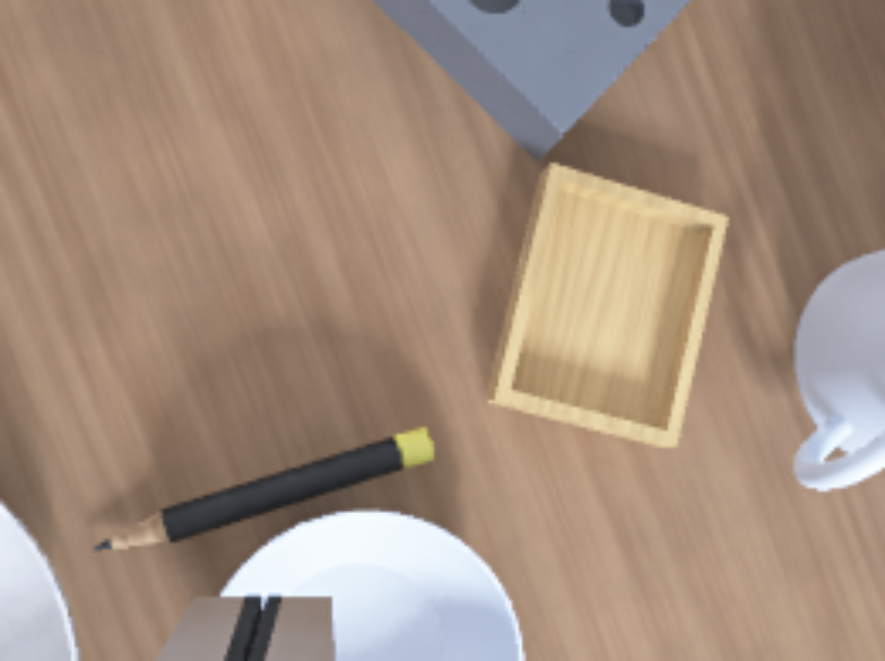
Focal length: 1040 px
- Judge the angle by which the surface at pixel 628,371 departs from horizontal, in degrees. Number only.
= 0
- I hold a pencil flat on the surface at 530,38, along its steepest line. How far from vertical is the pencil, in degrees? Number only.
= 90
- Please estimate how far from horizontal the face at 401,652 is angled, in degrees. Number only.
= 0
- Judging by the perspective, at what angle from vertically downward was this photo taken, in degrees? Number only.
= 10
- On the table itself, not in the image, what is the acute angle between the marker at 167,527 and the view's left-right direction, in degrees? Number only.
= 17
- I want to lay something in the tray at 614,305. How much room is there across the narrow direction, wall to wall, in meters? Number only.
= 0.06
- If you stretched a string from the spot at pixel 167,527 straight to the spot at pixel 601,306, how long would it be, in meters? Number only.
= 0.19
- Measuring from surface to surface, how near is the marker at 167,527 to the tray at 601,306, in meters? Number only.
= 0.03
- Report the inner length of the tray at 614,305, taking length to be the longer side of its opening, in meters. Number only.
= 0.08
